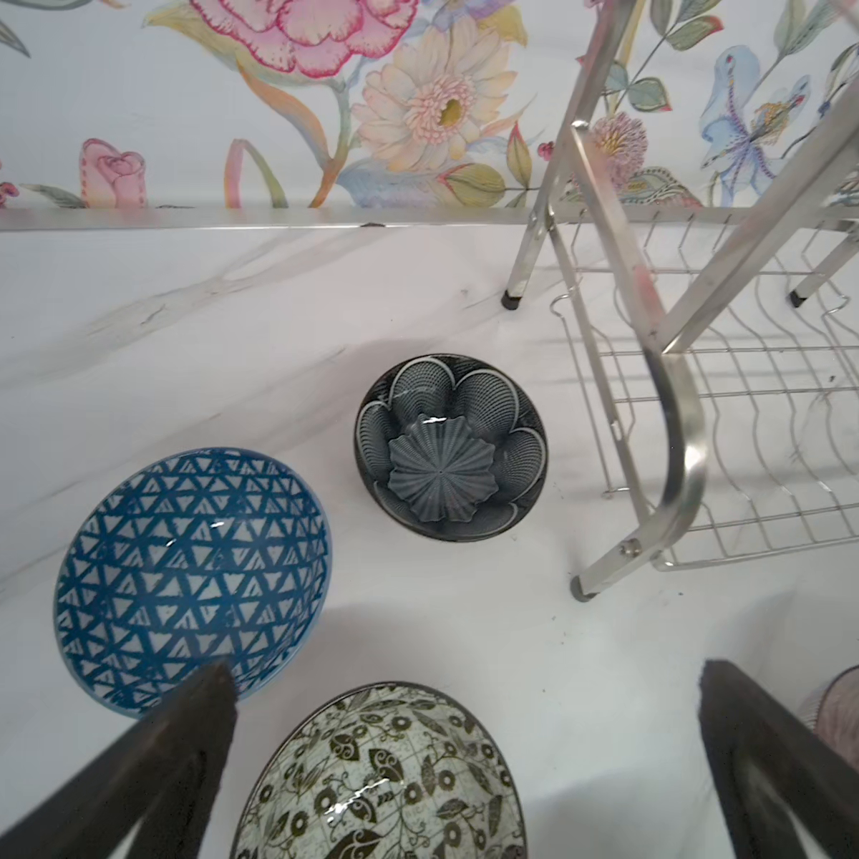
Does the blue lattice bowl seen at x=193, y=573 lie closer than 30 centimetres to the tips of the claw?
Yes
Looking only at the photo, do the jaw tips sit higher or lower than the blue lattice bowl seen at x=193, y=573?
Lower
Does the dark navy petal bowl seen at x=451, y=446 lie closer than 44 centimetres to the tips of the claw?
Yes
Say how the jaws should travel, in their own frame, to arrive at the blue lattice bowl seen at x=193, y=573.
Left: 15.0 centimetres / down: 10.4 centimetres / forward: 14.3 centimetres
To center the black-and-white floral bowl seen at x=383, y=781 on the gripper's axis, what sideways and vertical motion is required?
Left: 4.1 centimetres / down: 17.1 centimetres
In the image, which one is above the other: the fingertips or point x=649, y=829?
The fingertips
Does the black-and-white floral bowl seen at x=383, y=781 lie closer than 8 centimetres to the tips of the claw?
No
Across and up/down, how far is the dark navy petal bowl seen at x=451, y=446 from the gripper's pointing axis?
Left: 0.8 centimetres / down: 7.6 centimetres
